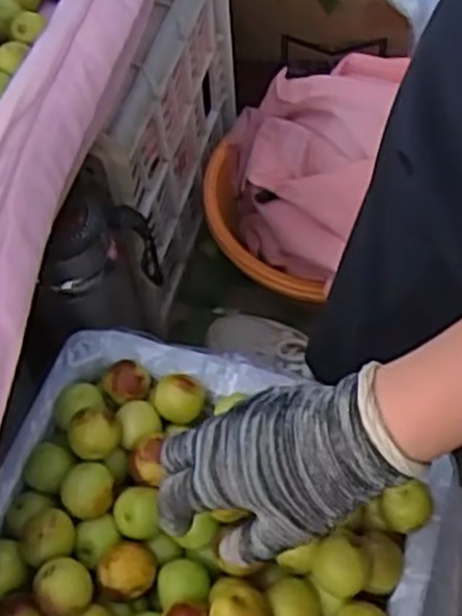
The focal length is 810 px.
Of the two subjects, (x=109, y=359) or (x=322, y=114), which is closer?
(x=109, y=359)

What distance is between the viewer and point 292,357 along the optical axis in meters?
0.76

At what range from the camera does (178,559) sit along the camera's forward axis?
533mm

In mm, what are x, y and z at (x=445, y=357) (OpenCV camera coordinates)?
(98, 22, 373)

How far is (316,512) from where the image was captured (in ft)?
1.32

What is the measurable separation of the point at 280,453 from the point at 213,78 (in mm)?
558

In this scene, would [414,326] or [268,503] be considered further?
[414,326]

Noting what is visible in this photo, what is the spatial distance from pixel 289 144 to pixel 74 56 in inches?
10.12

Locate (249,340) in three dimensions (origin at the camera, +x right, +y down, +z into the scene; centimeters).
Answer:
(1.8, 3.0, 80.0)

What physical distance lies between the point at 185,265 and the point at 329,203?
224 millimetres

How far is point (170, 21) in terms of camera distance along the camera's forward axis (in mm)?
681

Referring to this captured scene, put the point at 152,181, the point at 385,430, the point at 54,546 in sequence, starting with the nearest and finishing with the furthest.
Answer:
1. the point at 385,430
2. the point at 54,546
3. the point at 152,181

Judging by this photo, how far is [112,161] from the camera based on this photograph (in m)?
0.61

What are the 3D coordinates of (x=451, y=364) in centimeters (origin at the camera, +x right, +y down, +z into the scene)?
(9.9, 2.5, 37.1)

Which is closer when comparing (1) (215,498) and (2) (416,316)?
(1) (215,498)

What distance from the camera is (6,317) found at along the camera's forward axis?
18.88 inches

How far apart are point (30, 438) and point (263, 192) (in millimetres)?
319

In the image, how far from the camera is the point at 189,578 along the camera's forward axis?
0.53m

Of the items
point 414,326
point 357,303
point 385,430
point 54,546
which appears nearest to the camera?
point 385,430

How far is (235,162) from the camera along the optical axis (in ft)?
2.92

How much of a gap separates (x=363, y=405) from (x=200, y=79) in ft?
1.67

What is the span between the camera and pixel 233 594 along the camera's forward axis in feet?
1.57

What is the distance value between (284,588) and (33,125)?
32.8cm
